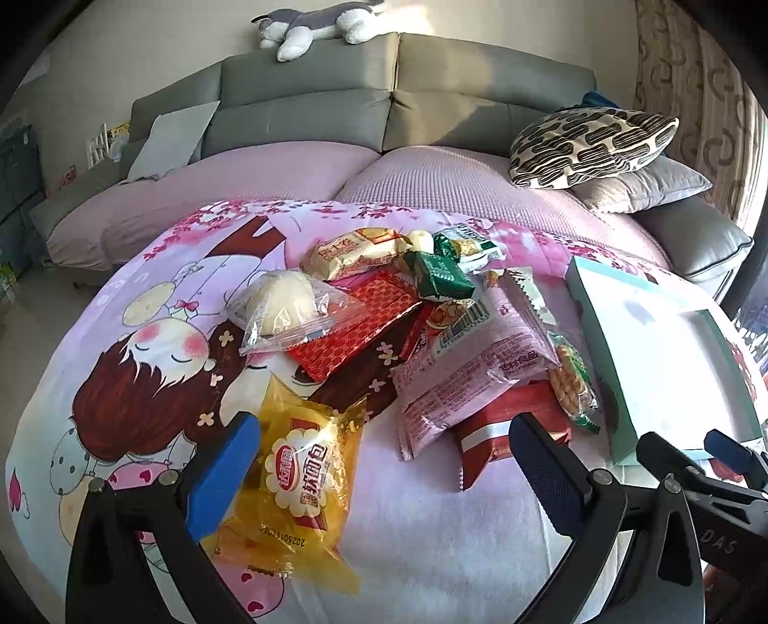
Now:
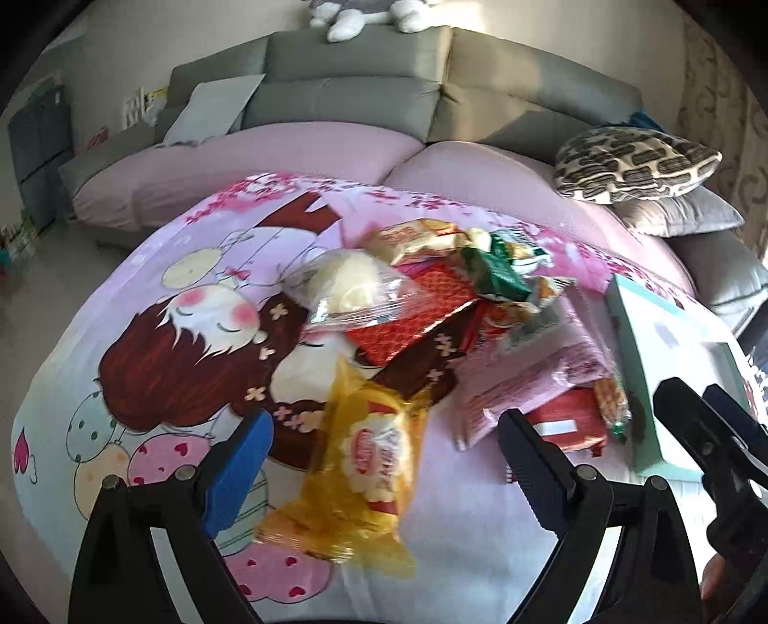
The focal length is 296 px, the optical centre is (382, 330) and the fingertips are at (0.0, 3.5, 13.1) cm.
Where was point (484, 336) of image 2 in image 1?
[423, 340]
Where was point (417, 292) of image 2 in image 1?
[348, 304]
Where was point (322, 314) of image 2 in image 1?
[255, 337]
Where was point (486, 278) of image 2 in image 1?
[425, 279]
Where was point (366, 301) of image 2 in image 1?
[298, 318]
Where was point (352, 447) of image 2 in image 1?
[275, 464]
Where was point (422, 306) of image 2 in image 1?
[354, 317]
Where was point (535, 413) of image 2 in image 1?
[481, 414]
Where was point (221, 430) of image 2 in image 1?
[178, 455]
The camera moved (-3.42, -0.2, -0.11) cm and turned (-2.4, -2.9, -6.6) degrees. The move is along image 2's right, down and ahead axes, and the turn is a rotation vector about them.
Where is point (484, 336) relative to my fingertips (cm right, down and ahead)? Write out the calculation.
Match in image 1: (423, 340)
Lens distortion: too large to triangulate
Estimated depth ≈ 20.9 cm
Right of the camera ≈ 7.5 cm
Down from the camera ≈ 0.4 cm
From the fingertips = (right, down, depth) - fingertips = (7.5, 0.4, 20.9) - (0.0, 3.5, 13.1) = (7.5, -3.1, 7.8) cm
Between the fingers? no
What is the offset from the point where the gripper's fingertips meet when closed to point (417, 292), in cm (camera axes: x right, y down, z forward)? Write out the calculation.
Match in image 1: (348, 304)
Lens distortion: small
Without the rotation = (348, 304) rotated by (2.4, 2.9, 6.6) degrees = (367, 289)
Parallax in x = 367 - 417 = -50 px
Pixels from centre = 367 - 382 = -15 px
Depth = (focal length · move right - pixels from centre · move ahead) / parallax = (296 · (-3.42) - (-15) · (-0.11)) / (-50) = (-1012.32 - 1.65) / (-50) = -1013.97 / (-50) = 20.3 cm
Right of the camera = (x - centre x) · depth / focal length = (417 - 382) · 20.3 / 296 = 2.4 cm
Down from the camera = (y - centre y) · depth / focal length = (292 - 330) · 20.3 / 296 = -2.6 cm
From the fingertips = (right, down, depth) - fingertips = (2.4, -2.6, 20.3) - (0.0, 3.5, 13.1) = (2.4, -6.1, 7.2) cm
Between the fingers? no
